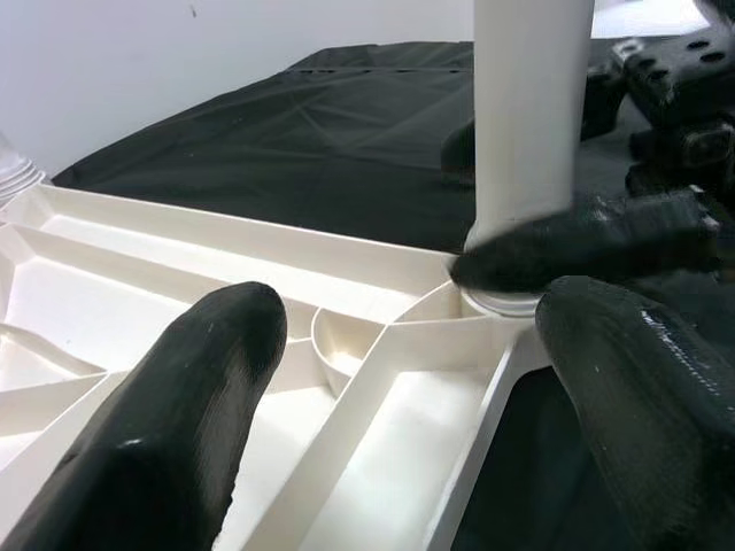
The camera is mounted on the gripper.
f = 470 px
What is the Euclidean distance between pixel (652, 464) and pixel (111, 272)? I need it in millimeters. 351mm.
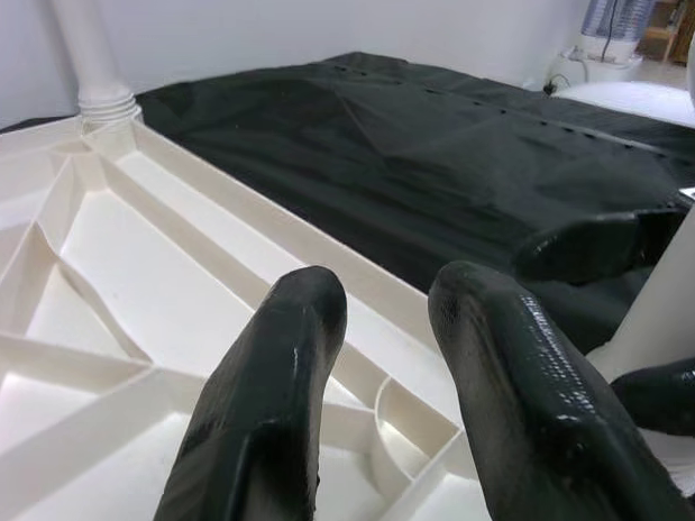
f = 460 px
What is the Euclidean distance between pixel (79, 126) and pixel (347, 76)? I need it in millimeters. 426mm.
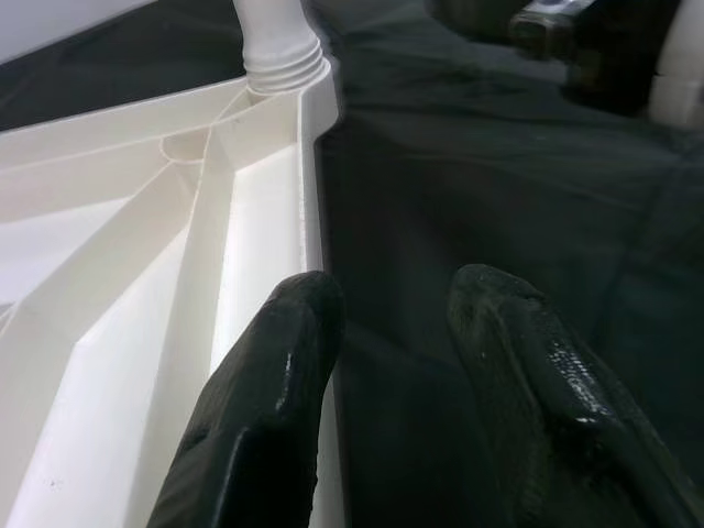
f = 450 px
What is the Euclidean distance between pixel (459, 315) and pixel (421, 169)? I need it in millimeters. 175mm.
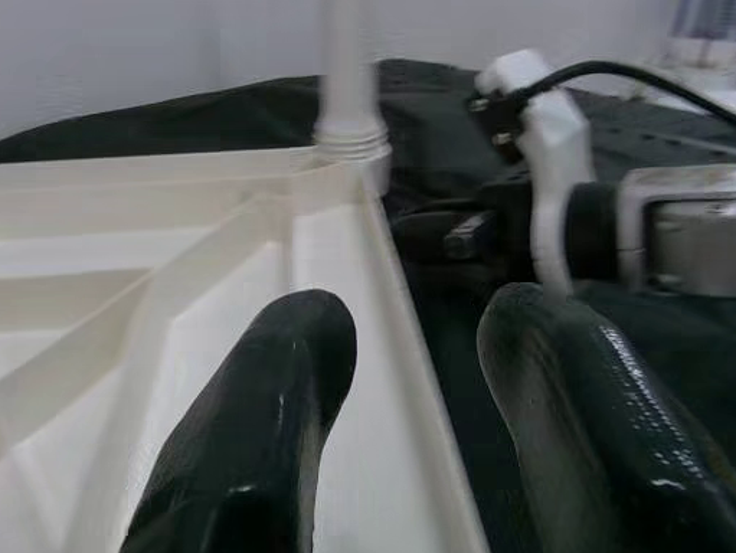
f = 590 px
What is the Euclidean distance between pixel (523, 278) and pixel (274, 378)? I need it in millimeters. 262mm.
